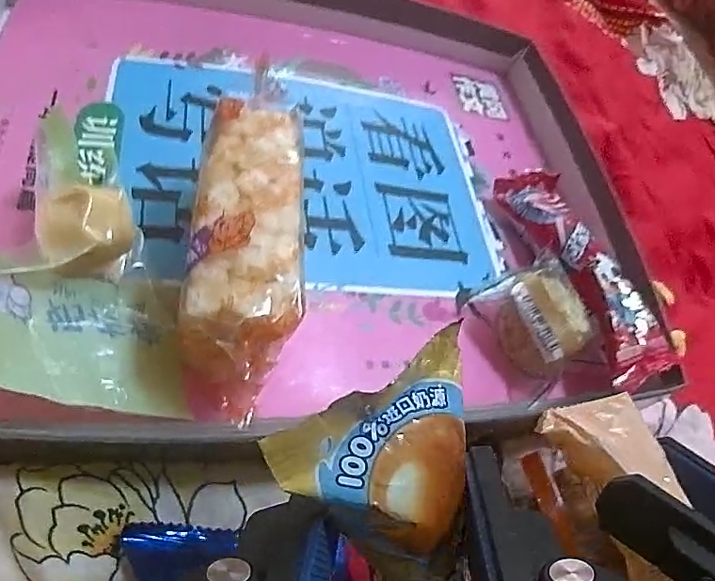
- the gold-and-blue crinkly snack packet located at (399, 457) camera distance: 0.093 meters
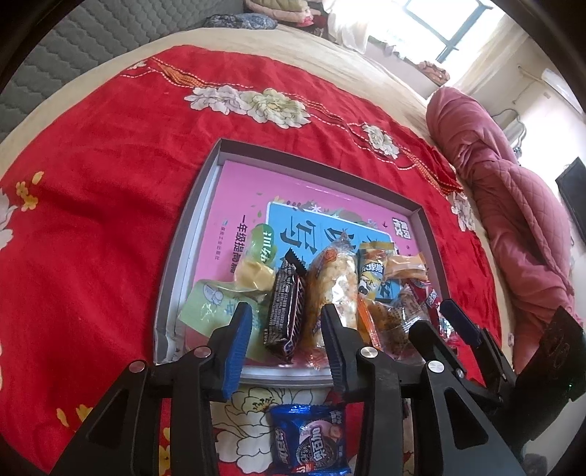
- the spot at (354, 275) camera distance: 0.167 meters
